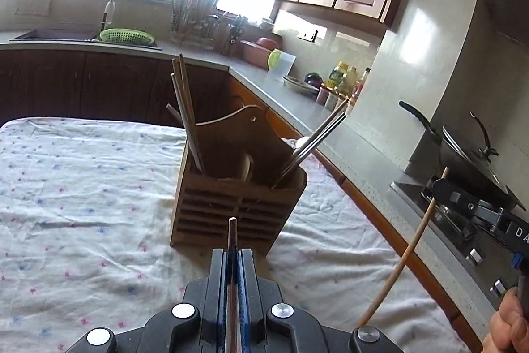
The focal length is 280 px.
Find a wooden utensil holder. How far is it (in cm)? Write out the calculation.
Location: (206, 200)
Edge pixels: (179, 172), (306, 184)
Size in the image = √((306 − 179)² + (184 − 172)²) = 128 px
Actual size ≈ 16.3 cm
Depth = focal length × actual size ÷ size in the image = 280 × 16.3 ÷ 128 = 35.7 cm
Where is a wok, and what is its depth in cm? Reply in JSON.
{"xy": [467, 164], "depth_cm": 54.9}
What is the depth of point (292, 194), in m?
0.359
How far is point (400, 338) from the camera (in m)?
0.315
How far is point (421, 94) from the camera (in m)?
0.793
